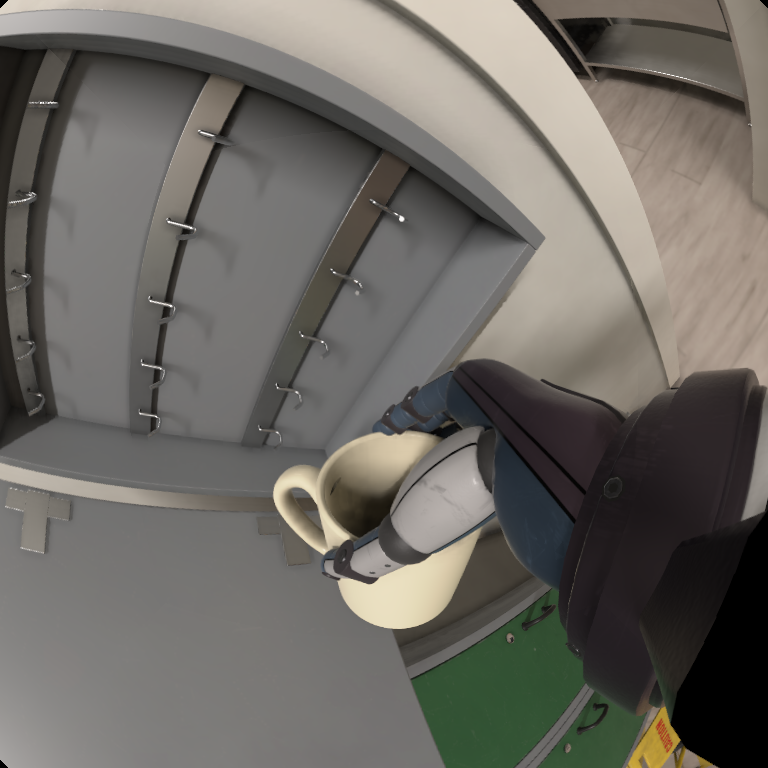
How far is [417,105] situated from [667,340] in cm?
81.0

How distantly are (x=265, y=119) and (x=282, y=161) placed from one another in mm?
28

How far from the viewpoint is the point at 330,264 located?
199 millimetres

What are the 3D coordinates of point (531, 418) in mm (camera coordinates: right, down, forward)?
(32, 8, 65)

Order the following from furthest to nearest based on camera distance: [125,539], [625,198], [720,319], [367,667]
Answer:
1. [720,319]
2. [625,198]
3. [367,667]
4. [125,539]

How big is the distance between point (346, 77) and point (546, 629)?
0.866 m

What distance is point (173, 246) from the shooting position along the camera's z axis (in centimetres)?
14.9

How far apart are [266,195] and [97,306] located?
135 mm

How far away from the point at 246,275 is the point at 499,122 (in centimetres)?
21.5

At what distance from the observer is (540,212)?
0.245 meters

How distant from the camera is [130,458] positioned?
20.8 cm

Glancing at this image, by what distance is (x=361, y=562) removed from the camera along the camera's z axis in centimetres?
9.6

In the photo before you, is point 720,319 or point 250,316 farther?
point 720,319

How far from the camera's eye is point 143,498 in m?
0.318

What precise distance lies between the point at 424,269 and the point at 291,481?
17.5 centimetres

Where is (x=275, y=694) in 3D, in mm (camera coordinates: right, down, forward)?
(-76, 218, 143)

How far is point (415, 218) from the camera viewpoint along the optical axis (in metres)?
0.201

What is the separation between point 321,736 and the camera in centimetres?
13.0

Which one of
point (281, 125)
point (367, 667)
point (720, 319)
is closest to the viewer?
point (281, 125)

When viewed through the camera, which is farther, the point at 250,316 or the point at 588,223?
the point at 588,223

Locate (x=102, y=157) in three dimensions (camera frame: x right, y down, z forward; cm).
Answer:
(-15.3, -12.3, 9.6)

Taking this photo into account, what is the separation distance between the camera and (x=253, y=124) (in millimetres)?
124

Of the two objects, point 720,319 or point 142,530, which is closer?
point 142,530
